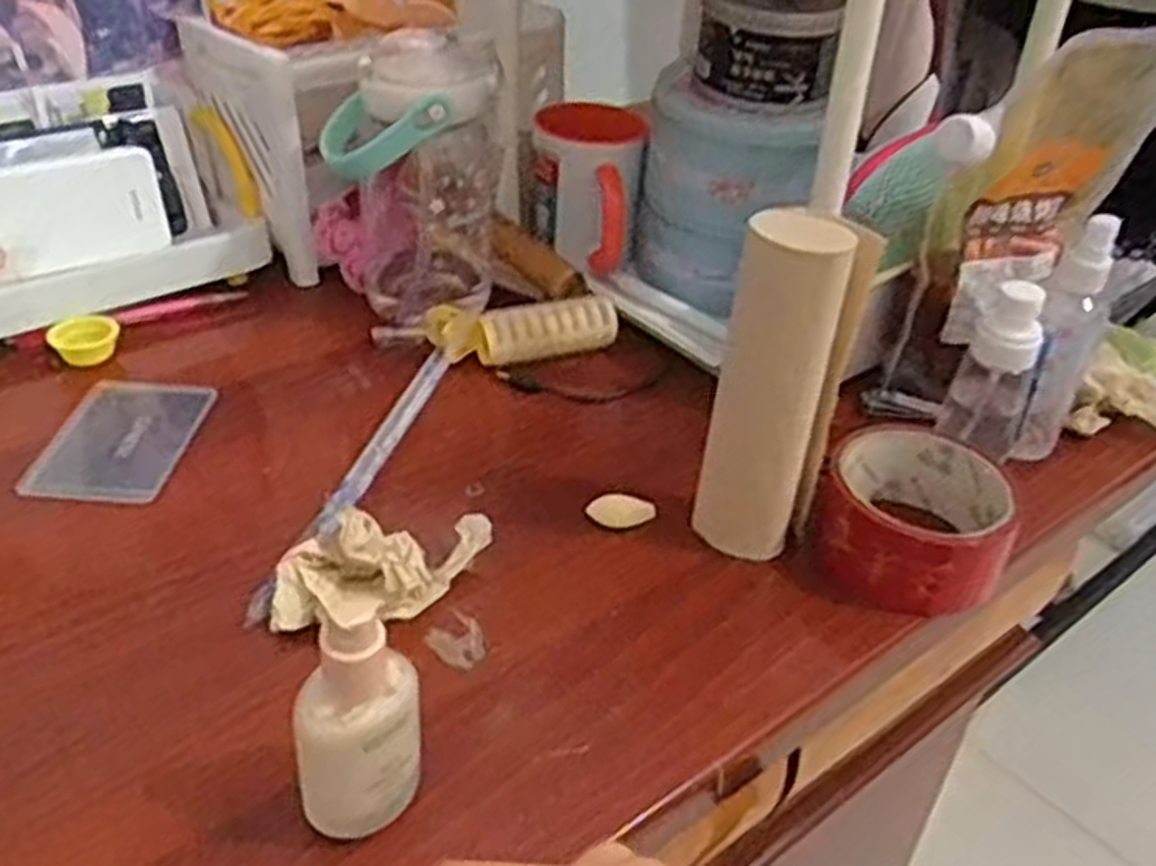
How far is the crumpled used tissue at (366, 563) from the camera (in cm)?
46.7
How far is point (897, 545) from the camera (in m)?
0.488
